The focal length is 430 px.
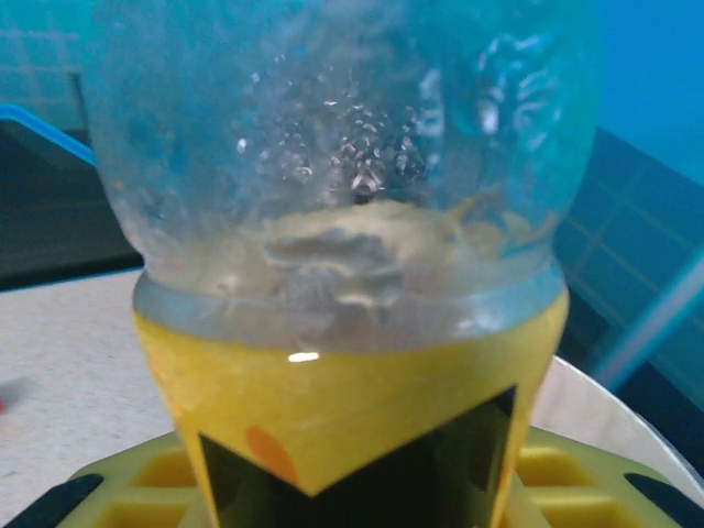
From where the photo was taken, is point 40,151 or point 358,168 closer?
point 358,168

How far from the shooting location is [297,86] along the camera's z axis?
0.213 feet

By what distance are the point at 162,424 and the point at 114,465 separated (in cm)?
50.4

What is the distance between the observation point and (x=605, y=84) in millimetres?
272

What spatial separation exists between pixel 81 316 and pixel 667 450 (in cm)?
66.5

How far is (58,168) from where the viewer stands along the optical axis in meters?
0.56

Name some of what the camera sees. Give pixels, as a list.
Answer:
- upright yellow-labelled bottle (353, 286)

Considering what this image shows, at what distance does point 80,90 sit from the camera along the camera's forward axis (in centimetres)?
51.2

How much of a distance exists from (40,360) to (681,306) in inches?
26.33

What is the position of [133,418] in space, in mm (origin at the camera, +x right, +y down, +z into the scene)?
(-260, 178, 505)

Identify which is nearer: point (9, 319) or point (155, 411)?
point (155, 411)

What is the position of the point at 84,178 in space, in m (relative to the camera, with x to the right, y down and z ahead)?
(-0.363, -0.121, 0.575)

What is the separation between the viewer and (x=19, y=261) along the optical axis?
1.999 ft

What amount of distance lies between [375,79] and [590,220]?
0.29 metres

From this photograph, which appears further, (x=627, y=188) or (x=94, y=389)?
(x=94, y=389)

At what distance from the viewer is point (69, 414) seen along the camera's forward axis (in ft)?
1.63

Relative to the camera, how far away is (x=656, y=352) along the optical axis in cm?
27.9

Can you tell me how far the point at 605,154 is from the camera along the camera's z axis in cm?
28.3
